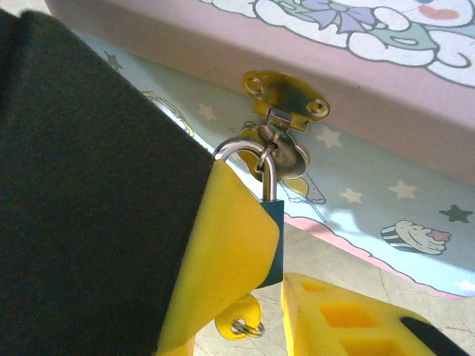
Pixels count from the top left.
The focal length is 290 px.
If the photo were read like a map with north at the top, which of the big matte black mass @ column 82, row 208 or the brassy hasp @ column 286, row 98 would be further north?
The brassy hasp.
Towing the padlock @ column 278, row 258 and the big matte black mass @ column 82, row 208 away from the lens together, is the big matte black mass @ column 82, row 208 the trailing one?
Yes.
To stop the big matte black mass @ column 82, row 208 from being pushed sideways into the brassy hasp @ column 286, row 98, which side of the big matte black mass @ column 82, row 208 should a stopper go on, right or left, as the camera sees it?
Right.
If motion from the brassy hasp @ column 286, row 98's position to the big matte black mass @ column 82, row 208's position continued one more equal step, would it end up to the right or left of the big matte black mass @ column 82, row 208?
Left.
Sweeping a ruler's edge top-to-bottom across the picture, which object does it meet first, the padlock @ column 278, row 258 or the brassy hasp @ column 286, row 98?
The brassy hasp.
